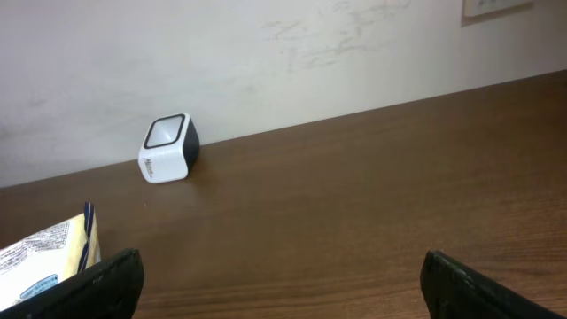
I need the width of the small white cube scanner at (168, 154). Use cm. about 11 cm
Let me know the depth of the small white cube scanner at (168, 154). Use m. about 0.51 m
